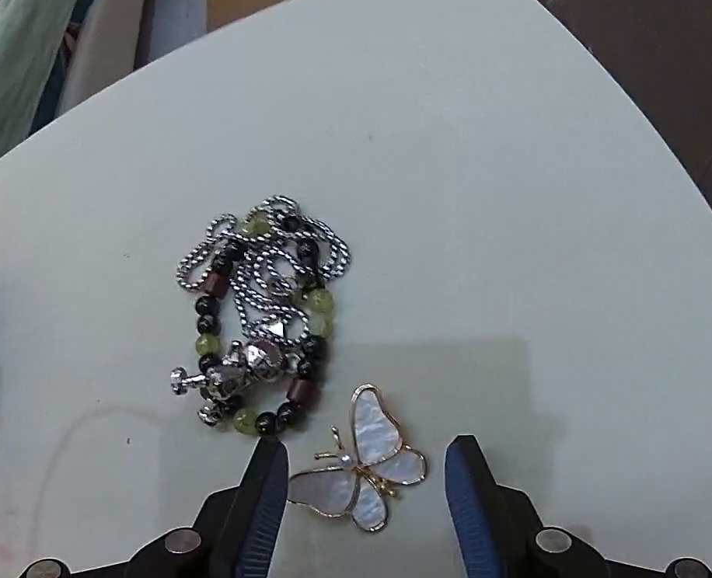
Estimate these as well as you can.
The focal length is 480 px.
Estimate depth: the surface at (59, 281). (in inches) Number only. 7.2
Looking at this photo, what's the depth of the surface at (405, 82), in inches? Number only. 7.2
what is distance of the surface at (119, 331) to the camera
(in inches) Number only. 6.5
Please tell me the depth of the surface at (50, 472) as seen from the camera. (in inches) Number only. 5.8
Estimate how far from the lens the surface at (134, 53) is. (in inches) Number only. 36.5
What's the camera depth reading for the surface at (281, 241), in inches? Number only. 6.4
